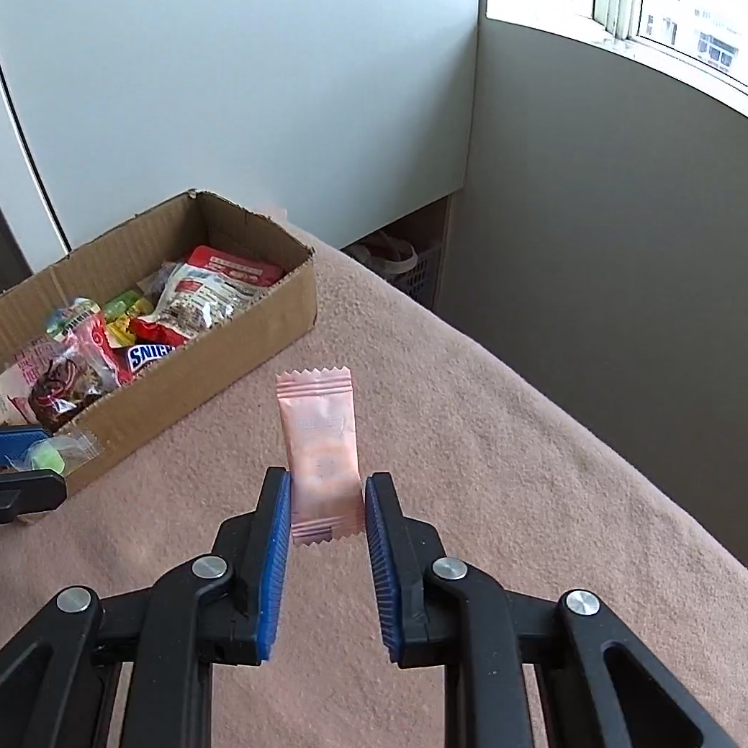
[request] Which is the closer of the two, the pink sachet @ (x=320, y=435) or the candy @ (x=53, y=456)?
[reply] pink sachet
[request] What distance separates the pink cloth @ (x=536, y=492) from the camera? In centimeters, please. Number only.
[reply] 23
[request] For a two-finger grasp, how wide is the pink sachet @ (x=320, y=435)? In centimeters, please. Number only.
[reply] 2
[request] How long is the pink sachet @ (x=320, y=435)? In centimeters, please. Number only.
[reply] 5
